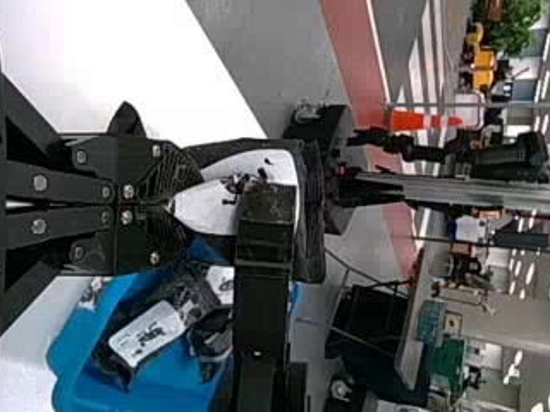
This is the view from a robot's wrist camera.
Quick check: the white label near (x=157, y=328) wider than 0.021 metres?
Yes
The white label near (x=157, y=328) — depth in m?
0.392 metres
